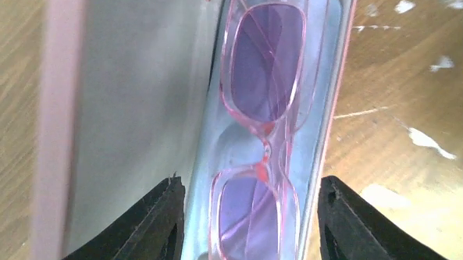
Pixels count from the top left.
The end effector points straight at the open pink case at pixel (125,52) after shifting 1.9 inches to the left and 1.3 inches up.
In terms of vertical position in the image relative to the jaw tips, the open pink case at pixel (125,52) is further up.
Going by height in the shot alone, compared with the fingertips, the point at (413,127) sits higher.
